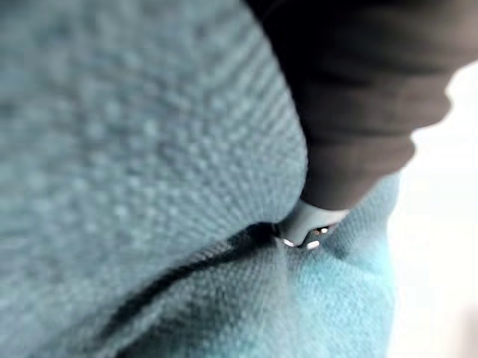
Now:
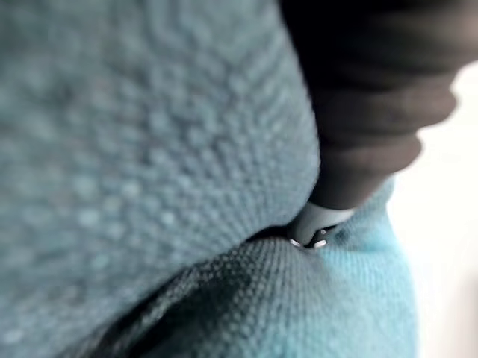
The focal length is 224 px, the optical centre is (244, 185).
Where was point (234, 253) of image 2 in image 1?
on the gripper
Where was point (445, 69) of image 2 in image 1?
on the gripper
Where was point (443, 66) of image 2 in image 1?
on the gripper
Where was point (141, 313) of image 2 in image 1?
on the gripper
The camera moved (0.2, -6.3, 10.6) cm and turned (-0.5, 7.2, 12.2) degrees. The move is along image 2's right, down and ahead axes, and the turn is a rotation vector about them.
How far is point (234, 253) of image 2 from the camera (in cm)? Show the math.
Same point in image 1: it moves with the camera, so can't triangulate
Depth ≈ 6.5 cm
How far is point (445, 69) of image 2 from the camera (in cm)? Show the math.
Same point in image 1: it moves with the camera, so can't triangulate
Depth ≈ 5.0 cm
